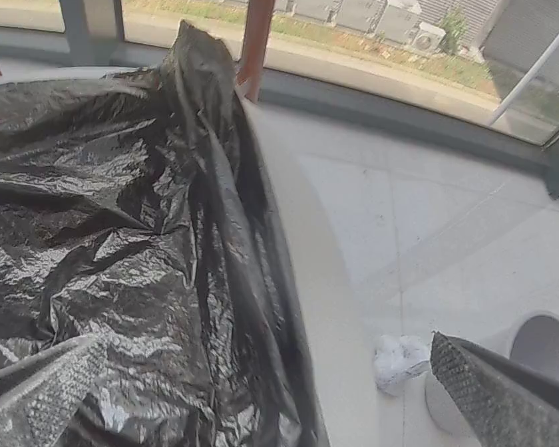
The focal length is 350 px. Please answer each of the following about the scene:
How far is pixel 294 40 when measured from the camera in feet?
2.454

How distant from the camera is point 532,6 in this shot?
23.49 inches

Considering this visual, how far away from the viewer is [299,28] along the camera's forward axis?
71.9 cm

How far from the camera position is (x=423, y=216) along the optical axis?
83.4 centimetres

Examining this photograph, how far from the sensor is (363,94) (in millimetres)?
890

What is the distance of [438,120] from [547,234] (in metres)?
0.490

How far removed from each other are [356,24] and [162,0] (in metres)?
0.452

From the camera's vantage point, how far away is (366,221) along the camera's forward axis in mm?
786

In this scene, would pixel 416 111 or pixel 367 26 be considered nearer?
pixel 367 26

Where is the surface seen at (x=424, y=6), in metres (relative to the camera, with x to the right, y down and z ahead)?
(0.329, -0.464, 0.644)

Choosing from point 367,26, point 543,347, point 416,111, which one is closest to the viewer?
point 543,347

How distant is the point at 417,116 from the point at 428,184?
19.8 cm

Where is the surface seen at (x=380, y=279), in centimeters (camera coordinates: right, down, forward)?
(21.6, 12.1, 73.4)

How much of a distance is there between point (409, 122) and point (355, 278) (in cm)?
46.1

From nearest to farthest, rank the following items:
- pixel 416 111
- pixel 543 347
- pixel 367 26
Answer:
pixel 543 347, pixel 367 26, pixel 416 111

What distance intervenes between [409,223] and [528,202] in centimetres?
49.1

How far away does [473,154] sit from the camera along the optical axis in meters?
0.961

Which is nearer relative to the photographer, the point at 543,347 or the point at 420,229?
the point at 543,347

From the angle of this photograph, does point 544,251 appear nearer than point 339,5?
No

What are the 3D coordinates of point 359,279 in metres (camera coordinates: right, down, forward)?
(0.166, 0.117, 0.720)

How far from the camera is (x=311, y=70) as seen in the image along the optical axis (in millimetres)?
824

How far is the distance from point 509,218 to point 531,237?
92 millimetres

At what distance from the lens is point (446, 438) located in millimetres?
616
